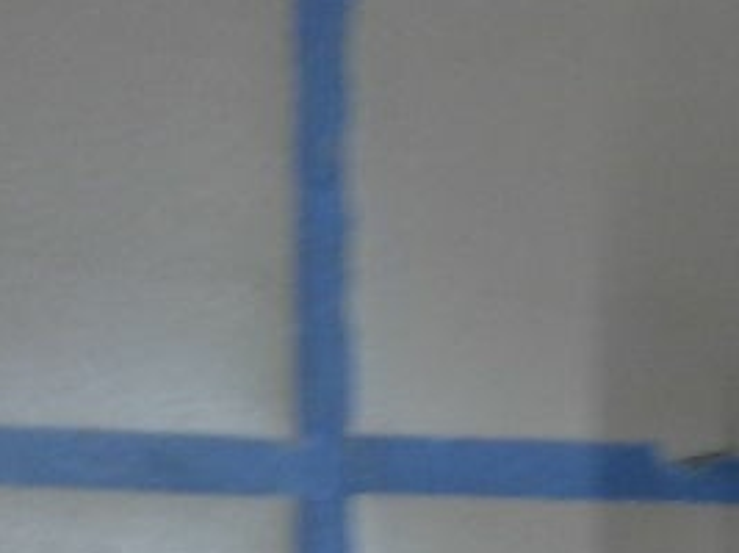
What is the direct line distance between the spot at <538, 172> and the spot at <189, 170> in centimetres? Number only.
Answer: 5.7
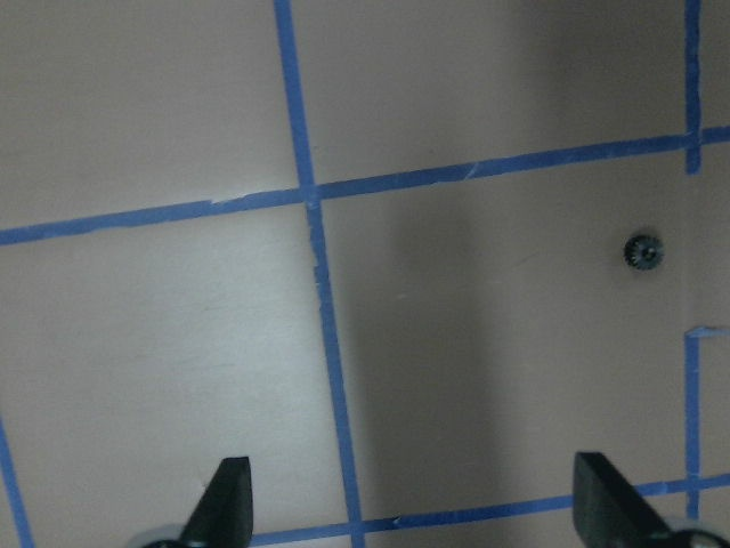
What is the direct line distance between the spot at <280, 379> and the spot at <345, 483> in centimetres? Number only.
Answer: 9.0
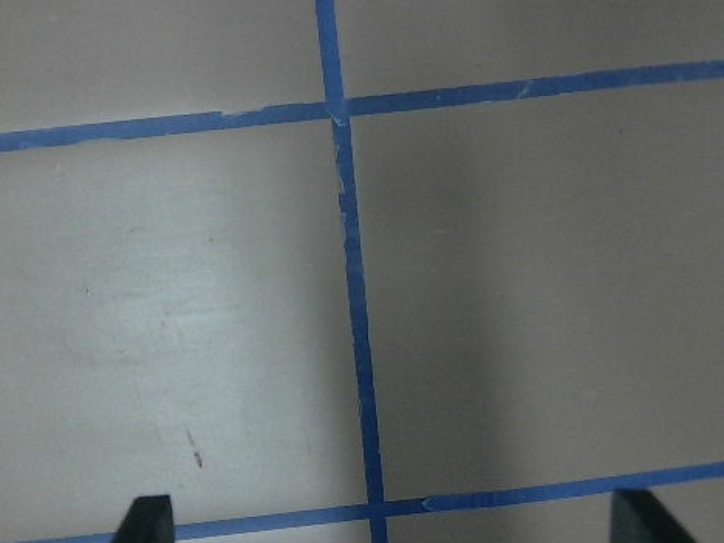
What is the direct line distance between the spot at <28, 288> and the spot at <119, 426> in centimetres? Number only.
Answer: 9.5
